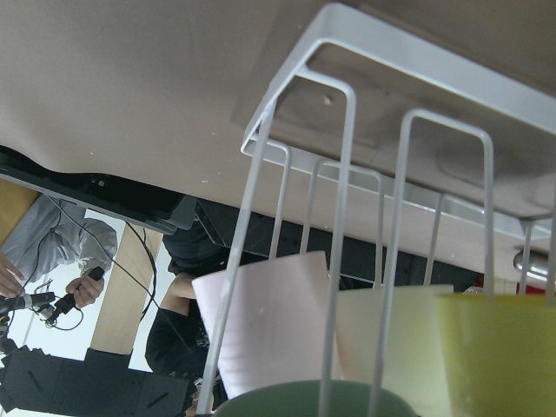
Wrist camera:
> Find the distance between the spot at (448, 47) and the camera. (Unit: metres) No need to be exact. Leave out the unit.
0.14
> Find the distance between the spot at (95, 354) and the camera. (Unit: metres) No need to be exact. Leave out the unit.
0.95
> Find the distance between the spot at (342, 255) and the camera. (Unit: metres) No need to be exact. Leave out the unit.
0.50
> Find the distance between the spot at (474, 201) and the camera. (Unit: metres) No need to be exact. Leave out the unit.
0.28
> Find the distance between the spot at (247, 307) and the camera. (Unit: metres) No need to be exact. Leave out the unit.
0.19
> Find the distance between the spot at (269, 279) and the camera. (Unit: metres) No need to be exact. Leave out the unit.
0.19
